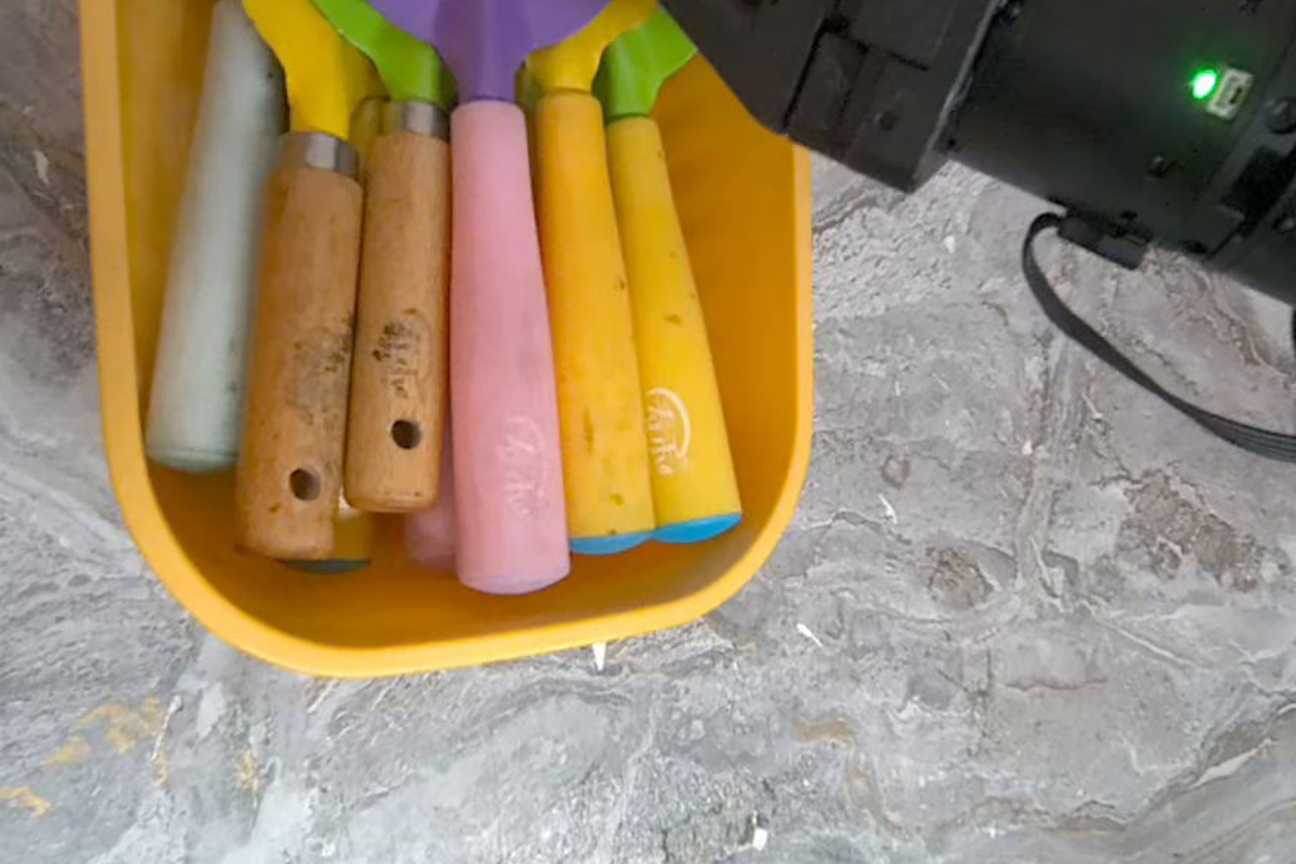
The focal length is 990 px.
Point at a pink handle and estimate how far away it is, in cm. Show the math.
Pixel: (503, 361)
Edges: (481, 100), (515, 592)
Apparent size = sqrt((515 - 481)**2 + (592 - 100)**2) = 493 px
Physical size ~ 10.4 cm
Depth = focal length * physical size / apparent size = 990 * 10.4 / 493 = 20.9 cm
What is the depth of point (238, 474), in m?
0.208
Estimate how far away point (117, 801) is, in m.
0.234
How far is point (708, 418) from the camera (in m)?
0.247
